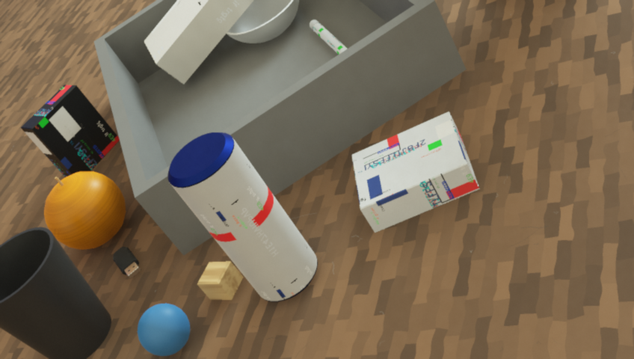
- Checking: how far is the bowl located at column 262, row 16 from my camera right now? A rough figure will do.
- 39 inches
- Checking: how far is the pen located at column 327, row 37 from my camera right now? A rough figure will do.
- 34 inches
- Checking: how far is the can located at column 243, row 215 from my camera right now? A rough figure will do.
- 22 inches
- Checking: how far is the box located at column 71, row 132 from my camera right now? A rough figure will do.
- 36 inches
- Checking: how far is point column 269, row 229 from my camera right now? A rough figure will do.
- 23 inches
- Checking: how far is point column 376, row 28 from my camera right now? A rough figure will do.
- 34 inches
